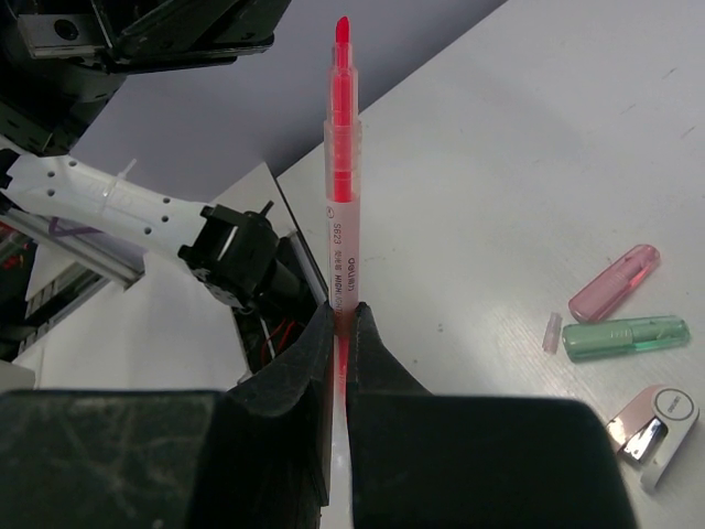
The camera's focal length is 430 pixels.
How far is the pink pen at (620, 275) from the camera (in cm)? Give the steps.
Physical size ≈ 8.8 cm
Endpoints: (577, 319), (651, 245)
Size in pixels = √((651 − 577)² + (319 − 245)²) = 105 px
Distance from the camera = focal length × physical size / size in pixels = 430 × 8.8 / 105 = 36.0 cm
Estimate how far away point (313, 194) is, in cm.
62.4
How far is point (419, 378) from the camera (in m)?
0.401
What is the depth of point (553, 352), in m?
0.356
